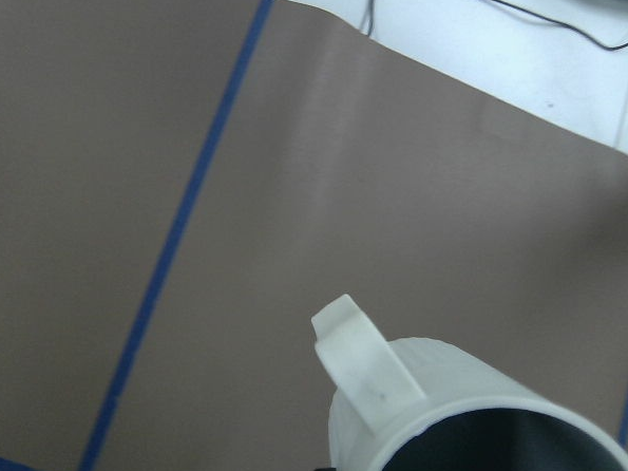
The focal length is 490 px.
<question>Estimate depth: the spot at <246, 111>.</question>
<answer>384 mm.</answer>
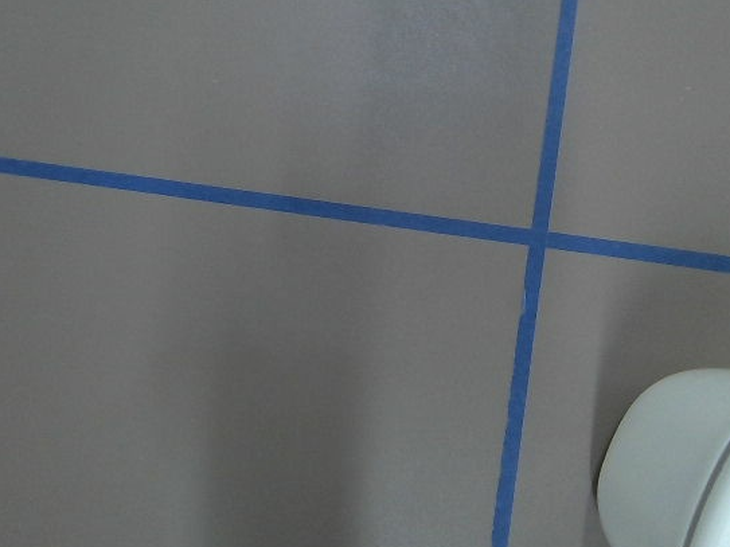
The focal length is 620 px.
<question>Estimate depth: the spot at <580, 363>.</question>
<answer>370 mm.</answer>
